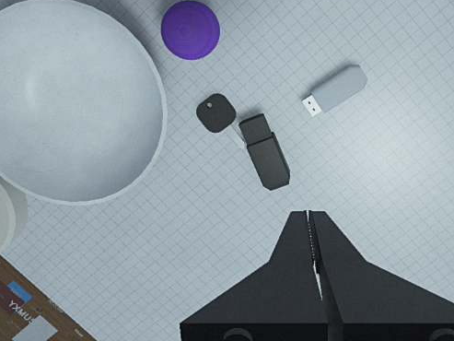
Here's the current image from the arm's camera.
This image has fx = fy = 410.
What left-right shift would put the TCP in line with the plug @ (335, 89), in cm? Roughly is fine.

right: 3 centimetres

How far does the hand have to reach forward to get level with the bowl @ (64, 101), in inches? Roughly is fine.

about 7 inches

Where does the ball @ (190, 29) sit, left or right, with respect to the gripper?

left

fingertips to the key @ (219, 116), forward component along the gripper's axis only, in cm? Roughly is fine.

about 17 centimetres

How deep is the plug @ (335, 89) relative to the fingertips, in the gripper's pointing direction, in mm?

about 167 millimetres

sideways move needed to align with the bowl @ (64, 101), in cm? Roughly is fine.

left: 17 centimetres

